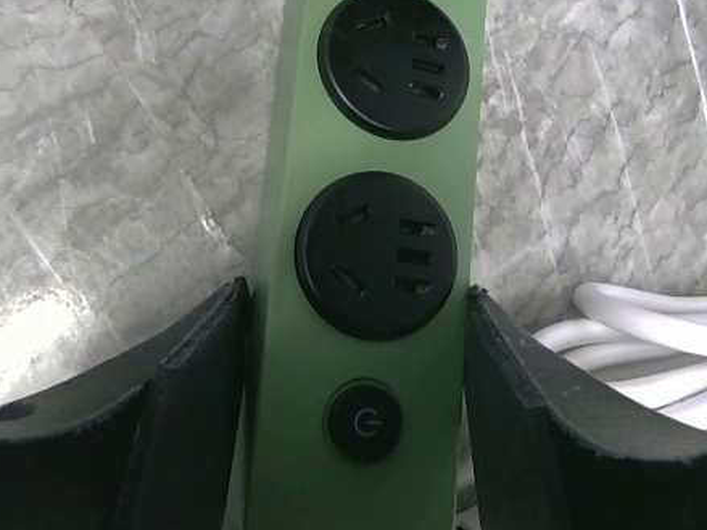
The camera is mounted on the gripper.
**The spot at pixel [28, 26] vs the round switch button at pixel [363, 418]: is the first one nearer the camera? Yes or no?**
No

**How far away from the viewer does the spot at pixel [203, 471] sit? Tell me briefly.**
Roughly 111 millimeters from the viewpoint.

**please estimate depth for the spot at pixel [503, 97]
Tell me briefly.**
The camera is 184 millimeters from the spot at pixel [503, 97].

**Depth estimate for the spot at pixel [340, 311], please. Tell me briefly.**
122 millimeters, roughly.

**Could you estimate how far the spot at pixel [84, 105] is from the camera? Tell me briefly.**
About 150 millimeters.

